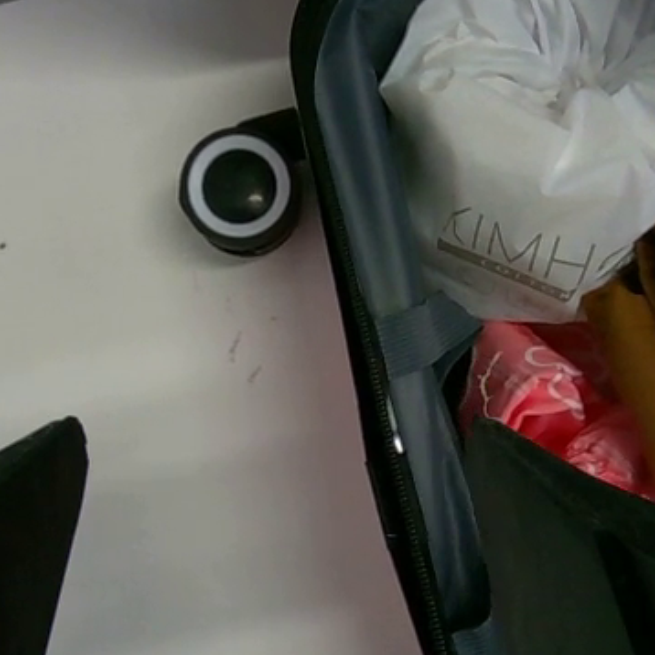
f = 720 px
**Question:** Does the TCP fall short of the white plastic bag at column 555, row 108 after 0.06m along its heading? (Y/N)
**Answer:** Y

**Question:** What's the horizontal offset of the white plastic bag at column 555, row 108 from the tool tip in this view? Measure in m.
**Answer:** 0.091 right

